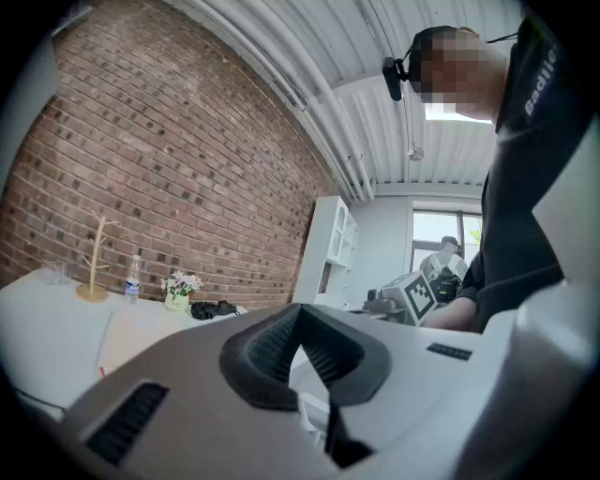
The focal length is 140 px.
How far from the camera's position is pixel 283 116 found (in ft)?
3.638

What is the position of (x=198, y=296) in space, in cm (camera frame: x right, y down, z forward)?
(-60.8, 36.6, 70.8)

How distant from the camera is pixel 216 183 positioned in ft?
2.473

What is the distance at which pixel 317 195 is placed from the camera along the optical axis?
1.671 metres

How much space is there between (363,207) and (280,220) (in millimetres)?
1848

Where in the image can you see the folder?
(142, 333)

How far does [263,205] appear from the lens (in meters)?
1.065

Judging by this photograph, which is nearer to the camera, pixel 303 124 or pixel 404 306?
pixel 404 306

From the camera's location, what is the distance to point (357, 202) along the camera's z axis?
2.523 metres

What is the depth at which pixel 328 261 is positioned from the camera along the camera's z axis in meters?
1.392

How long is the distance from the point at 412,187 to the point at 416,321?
2755 millimetres

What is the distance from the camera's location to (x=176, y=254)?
612mm

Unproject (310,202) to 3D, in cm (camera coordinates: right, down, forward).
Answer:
(12.8, -38.6, 157.3)

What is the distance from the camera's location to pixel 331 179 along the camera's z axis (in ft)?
6.386

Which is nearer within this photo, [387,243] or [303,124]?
[303,124]

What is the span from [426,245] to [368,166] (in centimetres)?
164.3

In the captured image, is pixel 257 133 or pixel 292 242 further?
pixel 292 242

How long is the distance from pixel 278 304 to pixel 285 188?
3.585 ft
